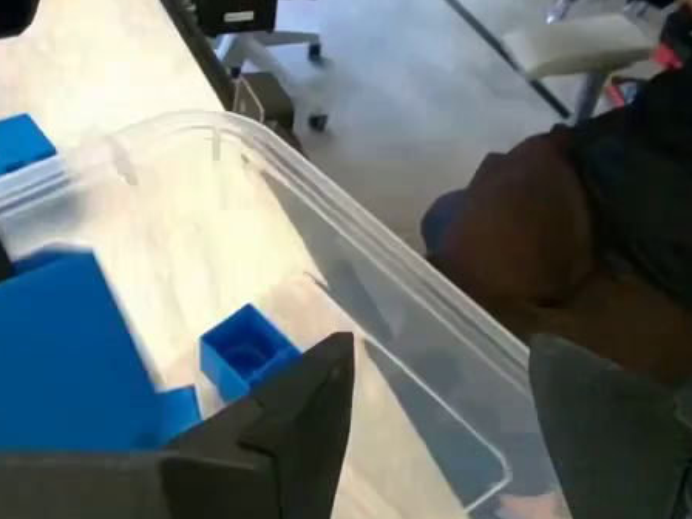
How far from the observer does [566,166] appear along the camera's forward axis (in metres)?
0.698

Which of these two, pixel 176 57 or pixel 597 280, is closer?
pixel 176 57

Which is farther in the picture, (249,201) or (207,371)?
(249,201)

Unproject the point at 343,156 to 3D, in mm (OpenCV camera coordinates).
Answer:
(-4, -331, 1626)

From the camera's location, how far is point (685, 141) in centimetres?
59.3

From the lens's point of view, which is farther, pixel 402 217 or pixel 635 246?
pixel 402 217

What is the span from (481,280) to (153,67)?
1.249ft

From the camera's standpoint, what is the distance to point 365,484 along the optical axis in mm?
279

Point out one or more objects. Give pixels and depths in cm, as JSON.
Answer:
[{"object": "blue bin", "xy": [244, 349], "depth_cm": 24.9}]

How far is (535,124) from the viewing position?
1.930 meters

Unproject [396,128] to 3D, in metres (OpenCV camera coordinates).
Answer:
(0.178, -0.455, 1.746)

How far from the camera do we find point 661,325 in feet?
1.999

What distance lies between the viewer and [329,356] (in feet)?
0.299

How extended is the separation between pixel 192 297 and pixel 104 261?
6.0 centimetres

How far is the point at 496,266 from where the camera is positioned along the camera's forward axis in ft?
1.855

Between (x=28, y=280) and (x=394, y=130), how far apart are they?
1715 millimetres

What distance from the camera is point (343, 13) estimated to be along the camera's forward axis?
2.113 m

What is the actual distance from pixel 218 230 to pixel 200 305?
5.9 cm
